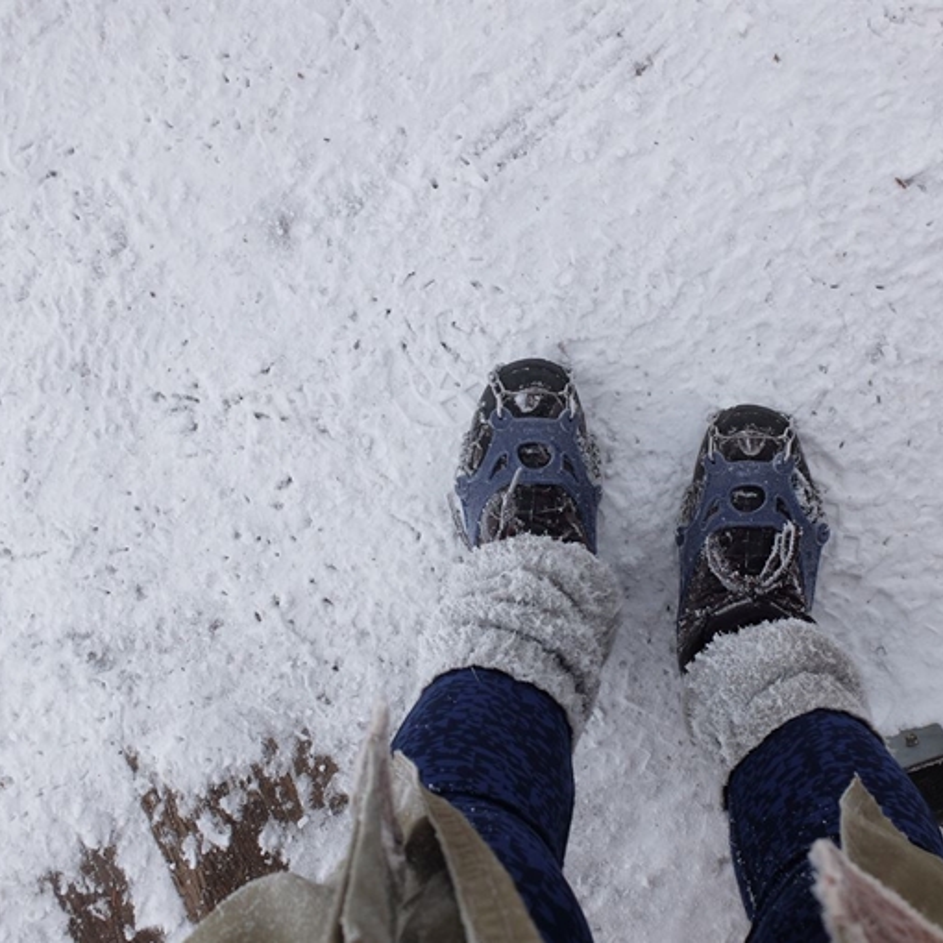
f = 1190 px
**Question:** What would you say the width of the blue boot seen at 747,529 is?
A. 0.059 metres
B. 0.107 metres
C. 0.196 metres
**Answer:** B

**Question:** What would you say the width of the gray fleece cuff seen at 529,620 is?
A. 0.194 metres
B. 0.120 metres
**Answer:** B

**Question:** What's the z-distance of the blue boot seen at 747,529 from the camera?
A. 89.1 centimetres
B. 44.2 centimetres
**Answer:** A

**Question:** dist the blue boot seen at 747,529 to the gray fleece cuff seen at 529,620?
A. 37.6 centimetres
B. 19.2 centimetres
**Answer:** B

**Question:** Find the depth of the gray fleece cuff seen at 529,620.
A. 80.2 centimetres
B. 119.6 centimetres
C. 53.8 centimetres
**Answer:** A

